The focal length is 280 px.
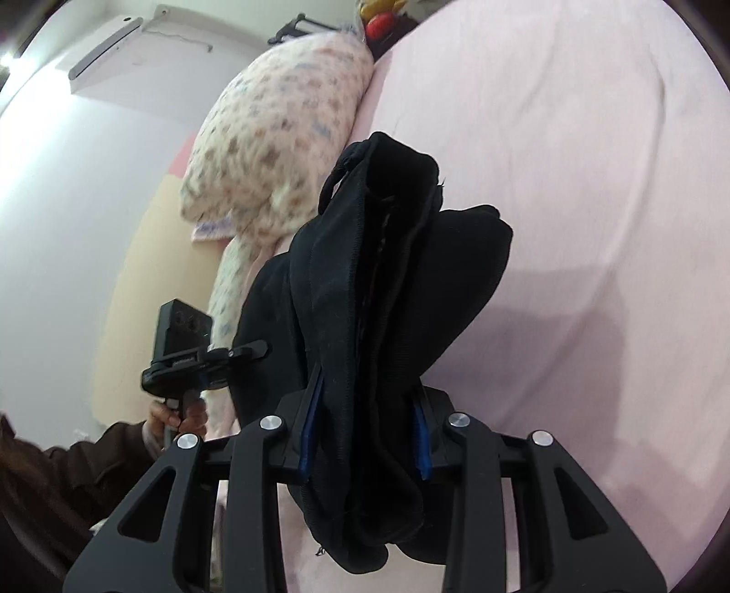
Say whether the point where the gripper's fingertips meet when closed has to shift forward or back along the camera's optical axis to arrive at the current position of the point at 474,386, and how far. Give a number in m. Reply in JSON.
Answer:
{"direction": "forward", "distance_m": 0.052}

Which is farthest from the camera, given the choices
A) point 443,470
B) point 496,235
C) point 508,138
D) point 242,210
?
point 242,210

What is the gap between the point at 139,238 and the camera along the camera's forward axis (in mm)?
890

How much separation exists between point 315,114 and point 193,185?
340mm

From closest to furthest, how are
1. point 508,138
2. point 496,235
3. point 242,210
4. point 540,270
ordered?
point 496,235
point 540,270
point 508,138
point 242,210

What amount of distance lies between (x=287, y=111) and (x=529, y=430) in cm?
59.7

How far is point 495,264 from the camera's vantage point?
9.6 cm

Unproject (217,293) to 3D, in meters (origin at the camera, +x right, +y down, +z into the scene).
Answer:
(-0.474, -0.012, 0.830)

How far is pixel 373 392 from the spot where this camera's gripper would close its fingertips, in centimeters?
3.8

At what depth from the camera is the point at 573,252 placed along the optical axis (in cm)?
14.6

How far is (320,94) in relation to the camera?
19.34 inches

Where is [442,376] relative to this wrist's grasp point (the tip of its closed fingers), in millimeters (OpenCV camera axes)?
(60, 25, 78)

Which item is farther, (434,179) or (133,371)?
(133,371)

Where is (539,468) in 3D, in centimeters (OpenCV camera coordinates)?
(4.6, 4.4, 5.2)

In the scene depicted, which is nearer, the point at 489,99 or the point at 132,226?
the point at 489,99

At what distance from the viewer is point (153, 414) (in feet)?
0.848

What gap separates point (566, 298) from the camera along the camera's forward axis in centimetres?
14.4

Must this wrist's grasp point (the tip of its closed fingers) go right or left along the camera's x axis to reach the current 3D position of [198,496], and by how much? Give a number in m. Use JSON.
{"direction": "left", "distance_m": 0.044}

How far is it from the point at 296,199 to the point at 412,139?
24.0cm

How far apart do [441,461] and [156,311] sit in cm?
119.1

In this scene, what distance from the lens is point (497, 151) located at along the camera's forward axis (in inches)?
8.80

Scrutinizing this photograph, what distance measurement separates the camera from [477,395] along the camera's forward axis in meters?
0.176

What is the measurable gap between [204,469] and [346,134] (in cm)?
64.9

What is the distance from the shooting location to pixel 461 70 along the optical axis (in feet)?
1.011

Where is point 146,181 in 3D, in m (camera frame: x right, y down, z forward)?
(-1.002, -0.529, 0.929)

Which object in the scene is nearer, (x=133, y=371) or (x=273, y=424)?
(x=273, y=424)

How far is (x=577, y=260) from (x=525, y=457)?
5.53 inches
